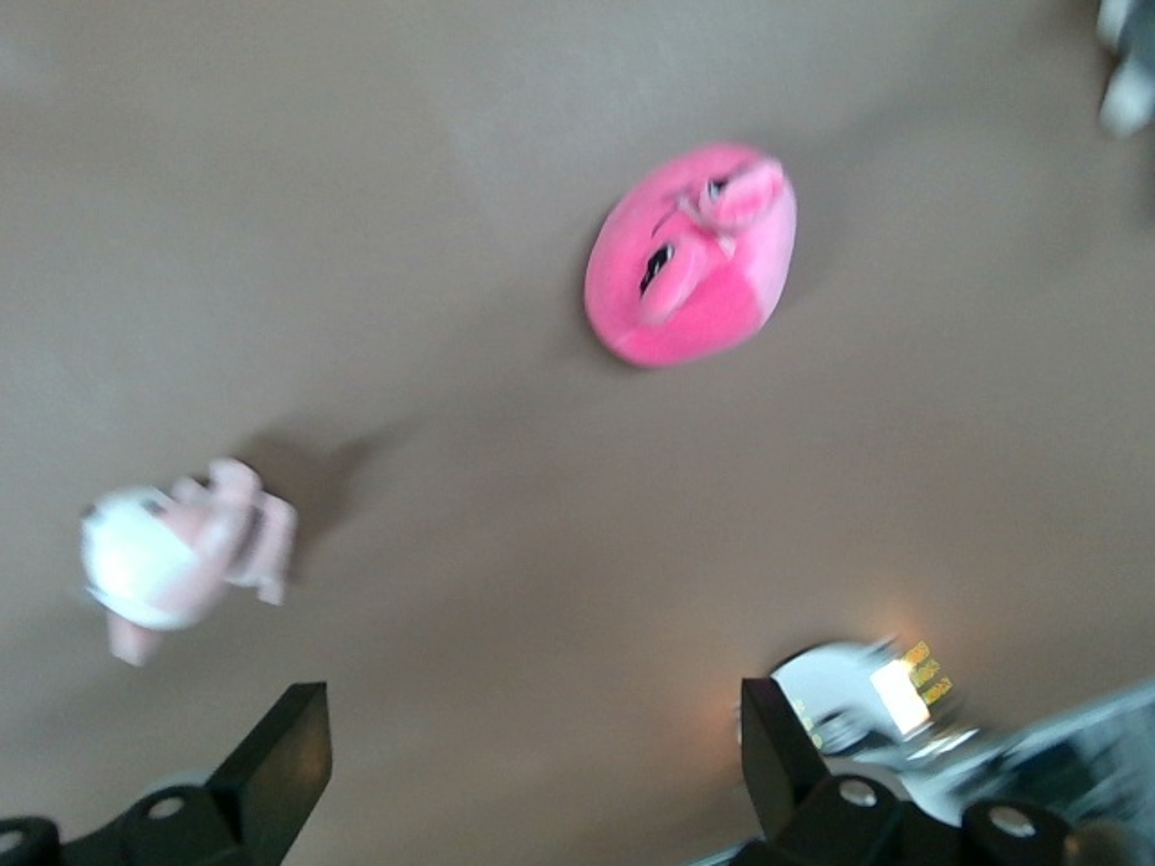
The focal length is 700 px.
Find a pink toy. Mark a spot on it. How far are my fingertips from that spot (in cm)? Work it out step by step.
Where the fingertips would meet: at (536, 690), depth ≈ 16.4 cm
Pink toy: at (692, 251), depth ≈ 47.1 cm
Ahead = object depth − fingertip depth = 47.1 − 16.4 = 30.7 cm
Right of the fingertips ≈ 8.5 cm
Down from the fingertips ≈ -18.4 cm
Total distance = √(ahead² + right² + down²) = √(30.7² + 8.5² + (-18.4)²) = 36.8 cm
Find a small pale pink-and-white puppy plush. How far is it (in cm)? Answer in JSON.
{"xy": [163, 554], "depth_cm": 54.8}
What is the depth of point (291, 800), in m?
0.130
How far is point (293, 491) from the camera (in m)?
0.694
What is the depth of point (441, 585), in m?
0.736
